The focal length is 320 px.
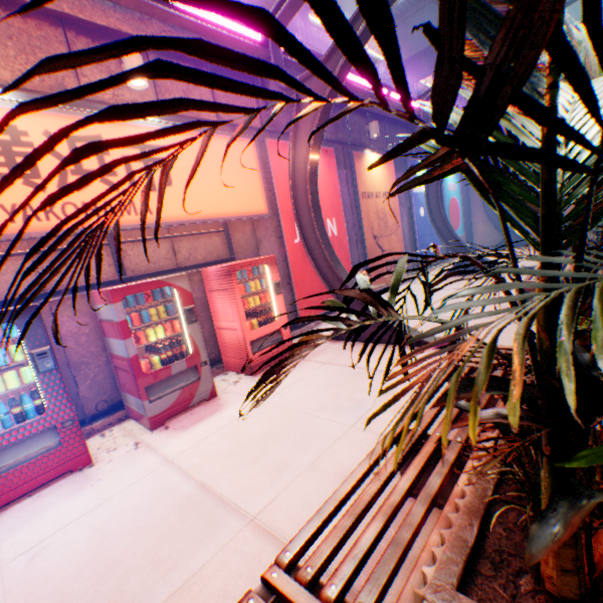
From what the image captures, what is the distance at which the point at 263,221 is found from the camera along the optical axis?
744 centimetres

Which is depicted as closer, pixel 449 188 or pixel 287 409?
pixel 287 409

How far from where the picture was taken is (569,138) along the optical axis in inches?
27.7

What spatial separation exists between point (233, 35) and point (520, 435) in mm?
7138

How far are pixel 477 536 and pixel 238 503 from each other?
7.17ft

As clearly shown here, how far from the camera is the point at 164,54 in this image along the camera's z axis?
5.75m

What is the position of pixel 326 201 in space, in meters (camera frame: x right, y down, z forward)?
(0.66, -2.72, 8.88)

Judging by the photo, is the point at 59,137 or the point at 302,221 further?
the point at 302,221

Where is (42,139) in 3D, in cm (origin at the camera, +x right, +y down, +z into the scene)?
(-343, -214, 424)

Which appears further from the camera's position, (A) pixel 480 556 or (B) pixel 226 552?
(B) pixel 226 552

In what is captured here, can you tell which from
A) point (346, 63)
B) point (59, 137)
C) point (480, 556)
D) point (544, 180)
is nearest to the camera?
point (59, 137)

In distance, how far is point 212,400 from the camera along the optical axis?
16.6ft

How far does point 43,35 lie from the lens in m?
4.48

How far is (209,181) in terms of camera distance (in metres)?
6.07

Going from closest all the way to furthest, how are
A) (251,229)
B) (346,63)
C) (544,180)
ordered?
(544,180)
(346,63)
(251,229)

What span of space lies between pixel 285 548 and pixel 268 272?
16.0ft

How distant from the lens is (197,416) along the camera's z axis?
15.1 ft

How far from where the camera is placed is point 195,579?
2.20 metres

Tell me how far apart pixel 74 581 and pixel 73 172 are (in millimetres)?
4704

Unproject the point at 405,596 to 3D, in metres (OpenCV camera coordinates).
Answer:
(0.44, 1.24, 1.33)

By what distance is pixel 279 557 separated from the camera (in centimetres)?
160

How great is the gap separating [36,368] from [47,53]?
4358 mm

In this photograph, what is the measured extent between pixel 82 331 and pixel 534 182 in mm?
5521
